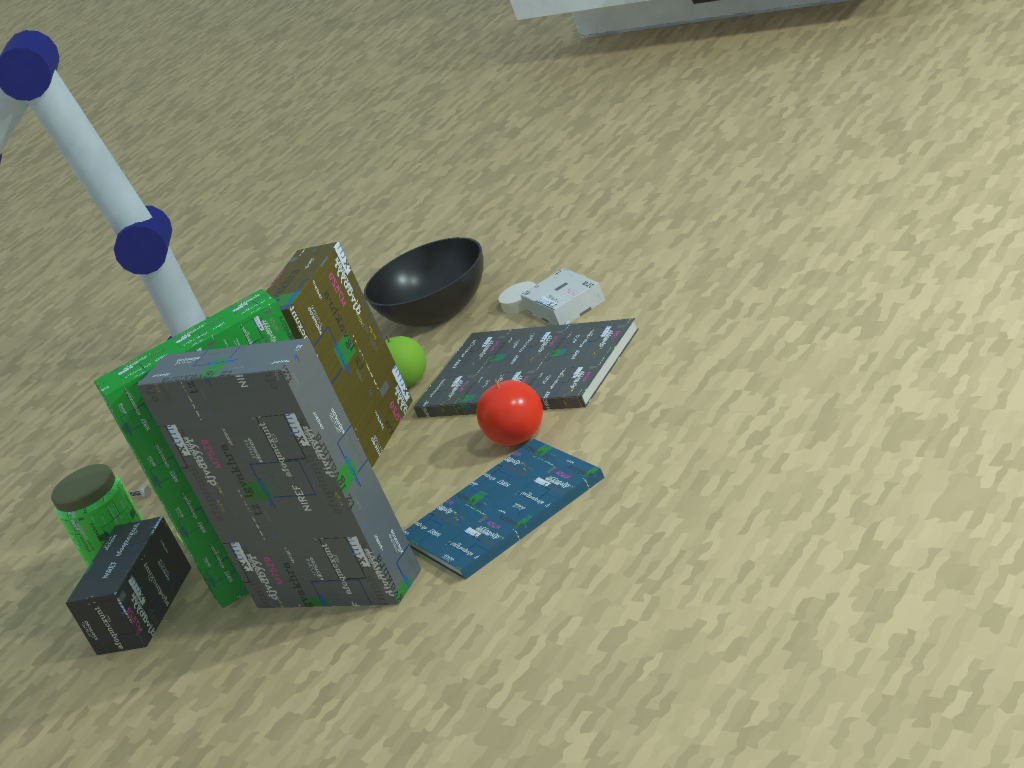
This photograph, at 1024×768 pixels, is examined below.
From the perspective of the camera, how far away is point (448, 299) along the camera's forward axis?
7.803 feet

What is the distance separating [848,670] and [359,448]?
0.553m

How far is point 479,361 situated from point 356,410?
7.27 inches

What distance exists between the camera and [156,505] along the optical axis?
2.291m

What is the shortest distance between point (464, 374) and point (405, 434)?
4.15 inches

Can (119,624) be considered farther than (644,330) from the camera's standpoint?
No

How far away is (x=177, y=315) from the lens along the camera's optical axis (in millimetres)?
2572

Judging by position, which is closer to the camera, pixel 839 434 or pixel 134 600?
pixel 839 434

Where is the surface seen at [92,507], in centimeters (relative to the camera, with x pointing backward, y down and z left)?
(-211.8, 13.8, 46.9)

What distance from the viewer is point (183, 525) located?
1978 millimetres

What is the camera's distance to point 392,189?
114.33 inches

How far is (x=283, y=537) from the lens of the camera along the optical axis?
6.285 feet

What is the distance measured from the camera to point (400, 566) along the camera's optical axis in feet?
6.277

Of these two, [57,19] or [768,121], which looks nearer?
[768,121]

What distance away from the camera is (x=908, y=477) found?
69.64 inches

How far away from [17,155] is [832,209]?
2108 millimetres

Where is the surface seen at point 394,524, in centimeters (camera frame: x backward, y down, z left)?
(-191.0, 14.2, 11.9)
